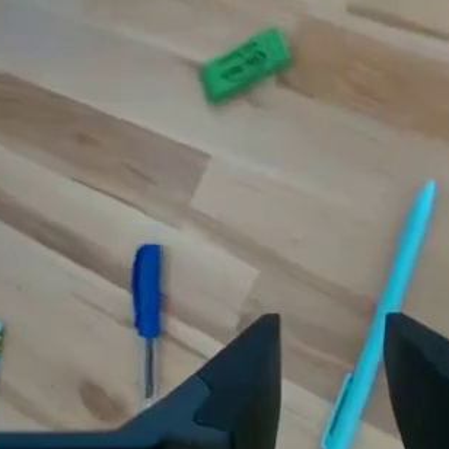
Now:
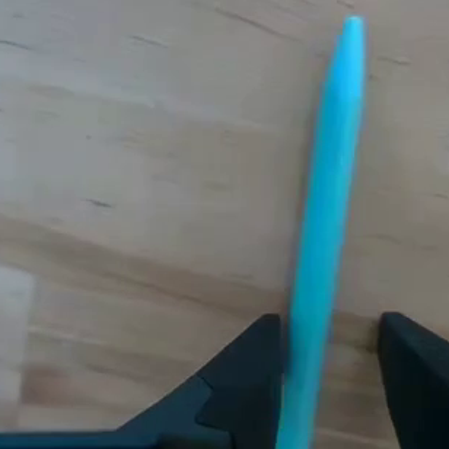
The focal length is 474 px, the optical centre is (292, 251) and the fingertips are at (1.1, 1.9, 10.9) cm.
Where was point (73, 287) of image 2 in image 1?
[274, 279]
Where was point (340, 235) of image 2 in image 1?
[406, 278]
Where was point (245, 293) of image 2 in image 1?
[349, 294]
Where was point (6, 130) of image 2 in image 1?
[263, 201]
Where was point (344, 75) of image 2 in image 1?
[422, 205]
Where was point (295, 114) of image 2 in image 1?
[393, 218]
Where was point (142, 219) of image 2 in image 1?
[313, 251]
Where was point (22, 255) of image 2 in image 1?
[255, 259]
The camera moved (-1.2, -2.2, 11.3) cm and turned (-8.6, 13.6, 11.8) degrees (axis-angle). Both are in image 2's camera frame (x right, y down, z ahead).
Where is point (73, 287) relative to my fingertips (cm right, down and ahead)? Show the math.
Same point in image 1: (274, 279)
Lens distortion: small
Without the rotation = (274, 279) rotated by (8.6, -13.6, -11.8) degrees = (158, 223)
Shift in x = 158 - 73 = 85 px
Pixels from centre = 158 - 292 = -134 px
Depth = (focal length · move right - pixels from centre · move ahead) / shift = (474 · (-1.2) - (-134) · 11.3) / 85 = (-568.8 - (-1514.2)) / 85 = 945.4 / 85 = 11.1 cm
Right of the camera = (x - centre x) · depth / focal length = (73 - 292) · 11.1 / 474 = -5.1 cm
Down from the camera = (y - centre y) · depth / focal length = (287 - 251) · 11.1 / 474 = 0.8 cm
Offset = (right, down, depth) - fingertips = (-5.1, 0.8, 11.1) - (1.1, 1.9, 10.9) = (-6.2, -1.1, 0.2) cm
Is that point where the fingertips would close? no
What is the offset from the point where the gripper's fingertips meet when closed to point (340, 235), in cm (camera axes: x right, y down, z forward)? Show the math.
Same point in image 1: (406, 278)
Lens distortion: small
Without the rotation = (406, 278) rotated by (8.6, -13.6, -11.8) degrees = (288, 195)
Shift in x = 288 - 340 = -52 px
Pixels from centre = 288 - 292 = -4 px
Depth = (focal length · move right - pixels from centre · move ahead) / shift = (474 · (-1.2) - (-4) · 11.3) / (-52) = (-568.8 - (-45.2)) / (-52) = -523.6 / (-52) = 10.1 cm
Right of the camera = (x - centre x) · depth / focal length = (340 - 292) · 10.1 / 474 = 1.0 cm
Down from the camera = (y - centre y) · depth / focal length = (235 - 251) · 10.1 / 474 = -0.3 cm
Offset = (right, down, depth) - fingertips = (1.0, -0.3, 10.1) - (1.1, 1.9, 10.9) = (-0.1, -2.2, -0.8) cm
Is that point where the fingertips would close? no
